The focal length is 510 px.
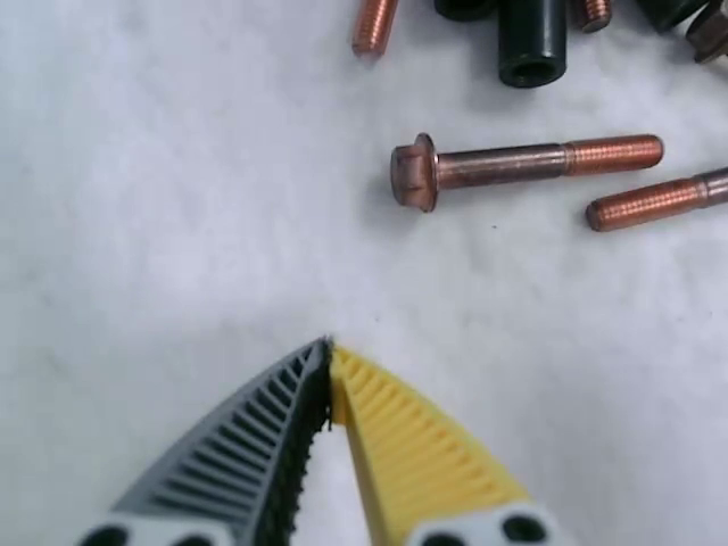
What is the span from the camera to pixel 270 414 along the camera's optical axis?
0.100 m

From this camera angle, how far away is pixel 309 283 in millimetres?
142

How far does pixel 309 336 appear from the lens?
0.460ft

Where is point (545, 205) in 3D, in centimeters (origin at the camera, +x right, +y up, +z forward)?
(5.1, 1.9, 14.5)

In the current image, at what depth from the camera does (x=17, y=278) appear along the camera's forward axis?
0.461 ft

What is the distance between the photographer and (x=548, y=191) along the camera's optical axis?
145mm

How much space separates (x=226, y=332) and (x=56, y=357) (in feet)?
0.150

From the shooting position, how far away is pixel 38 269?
14.1 cm

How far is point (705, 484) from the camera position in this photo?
137mm

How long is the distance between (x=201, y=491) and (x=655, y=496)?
4.71 inches

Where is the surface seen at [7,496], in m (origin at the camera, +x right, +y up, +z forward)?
(-0.094, -0.058, 0.134)

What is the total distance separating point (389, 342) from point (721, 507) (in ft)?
0.326

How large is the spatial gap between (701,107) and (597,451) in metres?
0.102

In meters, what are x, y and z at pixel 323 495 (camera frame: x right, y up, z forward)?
(-0.011, -0.058, 0.135)

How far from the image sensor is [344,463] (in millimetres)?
137

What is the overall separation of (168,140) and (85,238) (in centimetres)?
3.5

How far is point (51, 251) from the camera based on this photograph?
0.141 metres

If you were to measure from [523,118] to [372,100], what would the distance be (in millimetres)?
44
